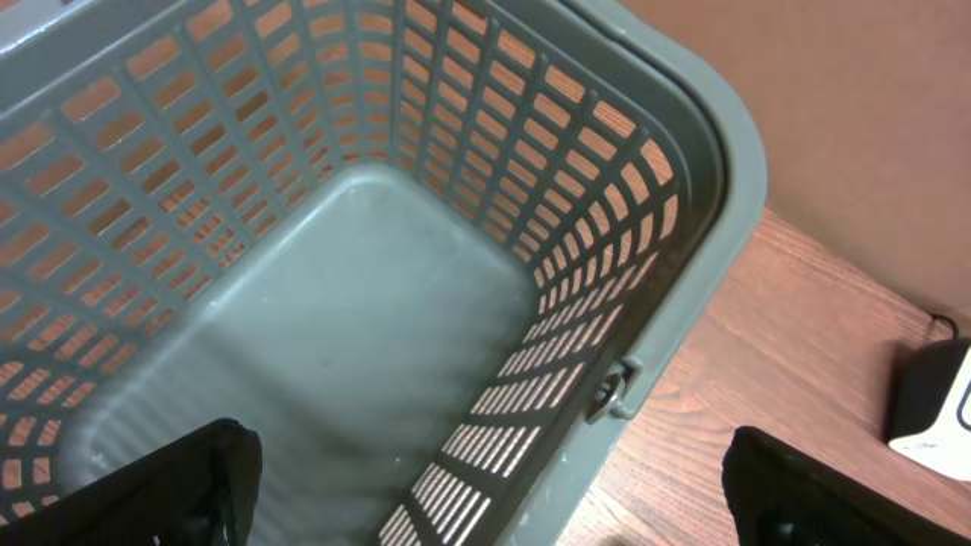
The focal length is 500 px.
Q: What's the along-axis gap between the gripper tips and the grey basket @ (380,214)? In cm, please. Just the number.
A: 37.1
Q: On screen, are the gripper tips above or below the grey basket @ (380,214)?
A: below
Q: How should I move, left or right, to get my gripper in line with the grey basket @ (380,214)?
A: left
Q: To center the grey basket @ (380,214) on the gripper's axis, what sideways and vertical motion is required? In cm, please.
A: left 10.1 and down 8.2
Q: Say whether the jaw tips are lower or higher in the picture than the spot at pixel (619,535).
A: higher
